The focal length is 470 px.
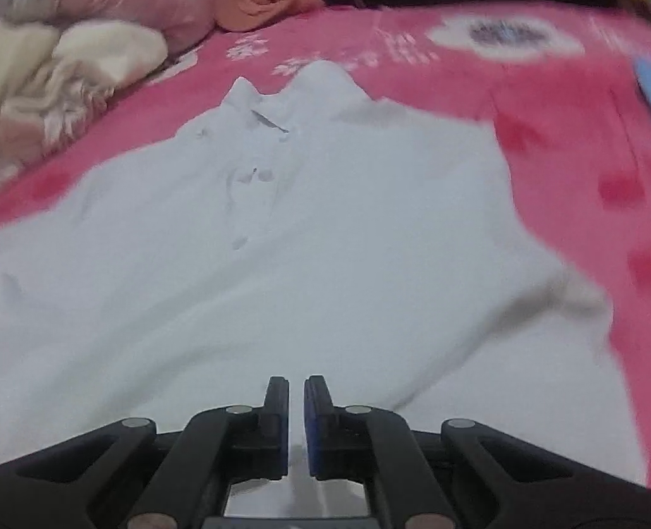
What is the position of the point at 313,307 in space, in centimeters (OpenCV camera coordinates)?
(-0.7, 2.3, 25.4)

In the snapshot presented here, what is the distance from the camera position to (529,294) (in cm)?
23.5

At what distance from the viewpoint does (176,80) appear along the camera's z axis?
633mm

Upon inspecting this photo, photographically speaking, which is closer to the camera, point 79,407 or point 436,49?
point 79,407

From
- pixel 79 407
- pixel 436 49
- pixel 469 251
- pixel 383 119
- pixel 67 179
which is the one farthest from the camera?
pixel 436 49

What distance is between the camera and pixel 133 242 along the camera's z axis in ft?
1.105

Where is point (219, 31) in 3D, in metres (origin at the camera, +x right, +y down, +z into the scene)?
(-0.197, -0.451, 0.816)

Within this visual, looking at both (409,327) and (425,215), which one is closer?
(409,327)

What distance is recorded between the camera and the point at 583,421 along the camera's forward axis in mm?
176

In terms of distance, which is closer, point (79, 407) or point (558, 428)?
point (558, 428)

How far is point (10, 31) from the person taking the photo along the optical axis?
0.564m

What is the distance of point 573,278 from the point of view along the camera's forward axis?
0.238 metres

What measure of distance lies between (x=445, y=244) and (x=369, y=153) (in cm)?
12.4

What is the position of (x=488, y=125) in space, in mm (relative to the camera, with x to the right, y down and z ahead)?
(140, -119, 377)

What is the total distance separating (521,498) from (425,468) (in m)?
0.018

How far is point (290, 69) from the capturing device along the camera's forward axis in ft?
1.854

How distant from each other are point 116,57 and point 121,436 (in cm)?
67.0

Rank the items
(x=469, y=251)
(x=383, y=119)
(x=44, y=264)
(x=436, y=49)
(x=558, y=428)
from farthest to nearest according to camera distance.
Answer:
(x=436, y=49)
(x=383, y=119)
(x=44, y=264)
(x=469, y=251)
(x=558, y=428)

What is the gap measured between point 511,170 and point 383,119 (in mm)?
122

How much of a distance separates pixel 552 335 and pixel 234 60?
0.598 metres

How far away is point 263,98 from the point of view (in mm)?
484

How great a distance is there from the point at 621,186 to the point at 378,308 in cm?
23.3

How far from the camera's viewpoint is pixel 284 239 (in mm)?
303
